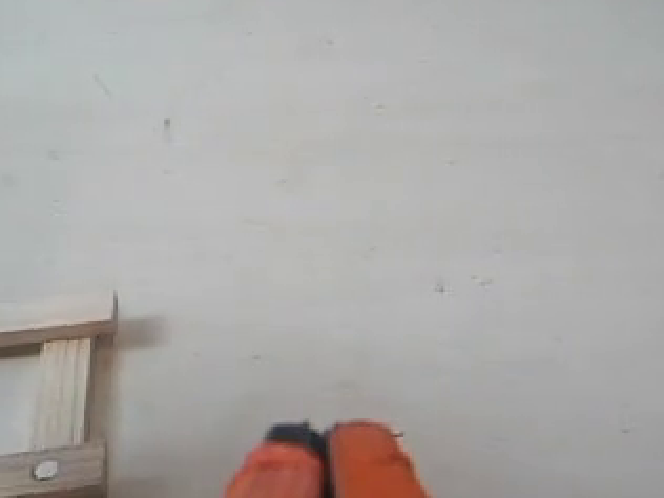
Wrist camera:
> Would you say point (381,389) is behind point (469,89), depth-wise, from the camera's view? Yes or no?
No.
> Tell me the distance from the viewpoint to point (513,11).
24.5 inches.
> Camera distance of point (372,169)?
19.3 inches.
